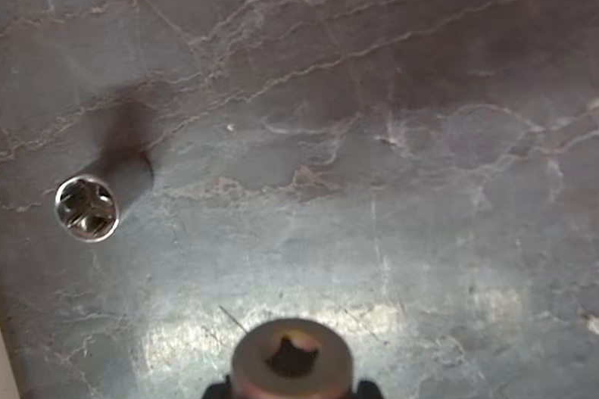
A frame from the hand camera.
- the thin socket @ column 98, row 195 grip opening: 15 millimetres
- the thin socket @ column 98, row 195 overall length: 28 millimetres
